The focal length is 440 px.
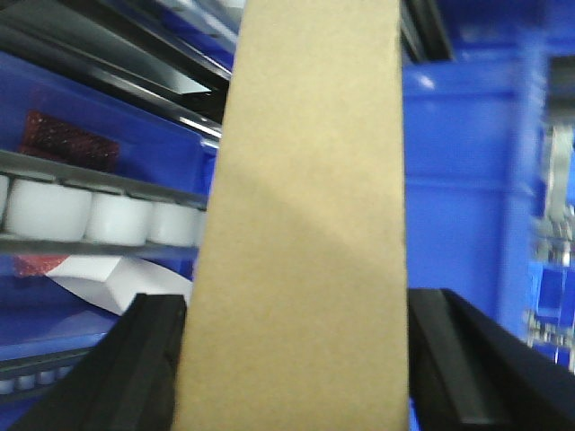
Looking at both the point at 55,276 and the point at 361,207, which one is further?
the point at 55,276

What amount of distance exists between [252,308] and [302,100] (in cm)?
5.0

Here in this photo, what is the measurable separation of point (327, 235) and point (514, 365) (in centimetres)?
4.2

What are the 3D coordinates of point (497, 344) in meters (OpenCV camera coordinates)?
(0.037, 0.026, 0.080)

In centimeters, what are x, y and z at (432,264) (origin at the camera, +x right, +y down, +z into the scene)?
(9.2, 4.0, 28.1)

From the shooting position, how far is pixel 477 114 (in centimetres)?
31.9

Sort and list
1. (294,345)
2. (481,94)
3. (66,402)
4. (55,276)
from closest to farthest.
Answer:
(66,402) < (294,345) < (481,94) < (55,276)

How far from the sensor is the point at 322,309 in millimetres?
93

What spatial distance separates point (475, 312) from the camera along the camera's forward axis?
94 mm

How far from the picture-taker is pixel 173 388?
3.40 inches

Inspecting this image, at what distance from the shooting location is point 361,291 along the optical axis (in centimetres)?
9.4

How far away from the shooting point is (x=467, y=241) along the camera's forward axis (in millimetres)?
296

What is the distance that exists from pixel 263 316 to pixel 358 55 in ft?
0.216

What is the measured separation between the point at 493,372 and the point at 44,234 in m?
0.239

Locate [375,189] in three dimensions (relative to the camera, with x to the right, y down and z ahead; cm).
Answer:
(2.0, -0.3, 9.9)

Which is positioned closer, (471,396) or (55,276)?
(471,396)

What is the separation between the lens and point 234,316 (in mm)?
93

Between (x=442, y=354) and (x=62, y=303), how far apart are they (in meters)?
0.861

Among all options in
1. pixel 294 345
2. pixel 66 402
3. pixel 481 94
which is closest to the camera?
pixel 66 402

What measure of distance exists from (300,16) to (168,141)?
2.503 ft

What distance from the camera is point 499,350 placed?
7.8 cm

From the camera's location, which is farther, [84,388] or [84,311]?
[84,311]

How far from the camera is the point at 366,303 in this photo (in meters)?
0.093
